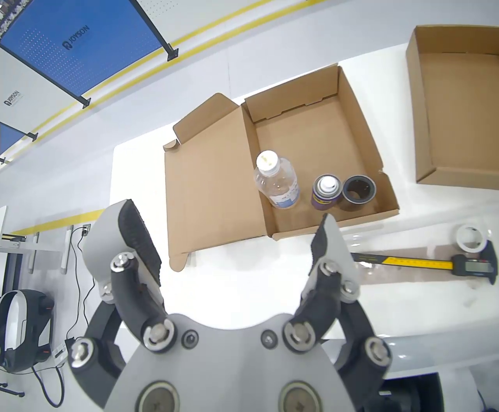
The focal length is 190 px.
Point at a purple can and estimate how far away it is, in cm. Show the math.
Pixel: (326, 190)
Edges: (312, 190), (340, 194)
Size in pixels = √((340 − 312)² + (194 − 190)²) = 28 px
Actual size ≈ 4.4 cm
Distance from the camera = focal length × actual size ÷ size in pixels = 190 × 4.4 ÷ 28 = 29.9 cm
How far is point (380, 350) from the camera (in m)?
0.065
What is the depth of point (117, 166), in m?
0.638
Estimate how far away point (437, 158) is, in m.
0.327
